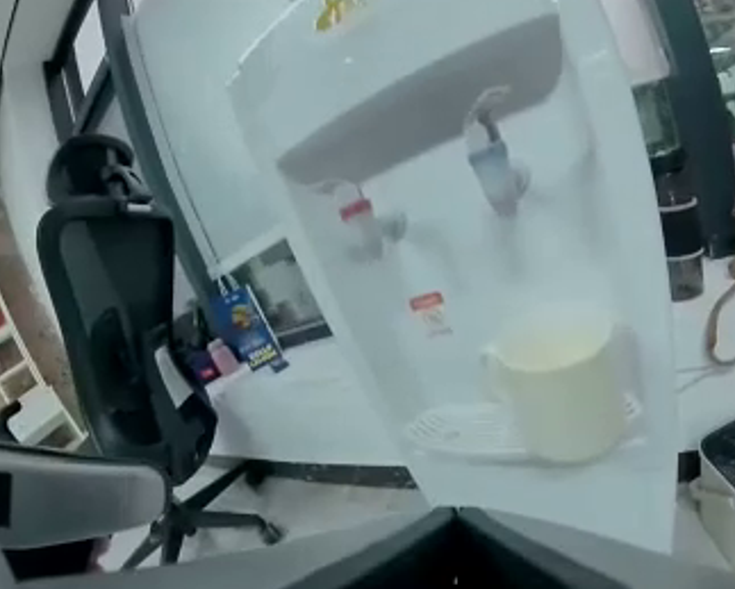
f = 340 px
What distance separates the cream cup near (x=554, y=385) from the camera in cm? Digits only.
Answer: 17.9
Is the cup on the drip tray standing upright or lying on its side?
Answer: Standing upright
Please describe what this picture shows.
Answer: The picture shows a white water dispenser with a cream cup on its drip tray, with a black mesh office chair to the left and gripper parts visible along the bottom edge.
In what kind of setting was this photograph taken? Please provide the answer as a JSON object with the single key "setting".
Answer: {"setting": "indoor office-like room"}
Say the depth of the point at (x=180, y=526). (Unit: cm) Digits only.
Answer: 92.3
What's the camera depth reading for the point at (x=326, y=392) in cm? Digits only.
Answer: 85.5
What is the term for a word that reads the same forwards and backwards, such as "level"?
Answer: A palindrome
